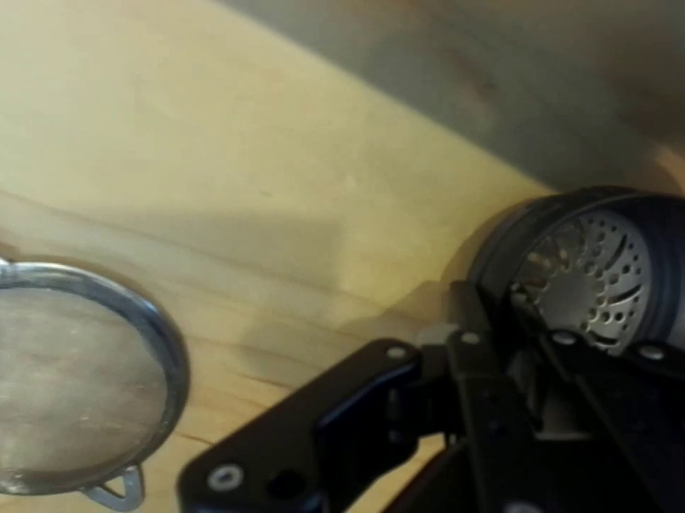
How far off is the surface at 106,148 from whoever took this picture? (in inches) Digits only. 5.8
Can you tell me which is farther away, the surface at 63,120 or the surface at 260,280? surface at 260,280
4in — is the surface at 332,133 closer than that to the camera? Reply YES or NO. NO.
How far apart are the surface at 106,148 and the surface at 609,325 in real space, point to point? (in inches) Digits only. 6.8
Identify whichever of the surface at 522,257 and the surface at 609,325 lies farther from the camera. surface at 609,325
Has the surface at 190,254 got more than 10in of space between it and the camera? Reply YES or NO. NO.
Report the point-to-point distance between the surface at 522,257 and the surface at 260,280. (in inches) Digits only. 3.2
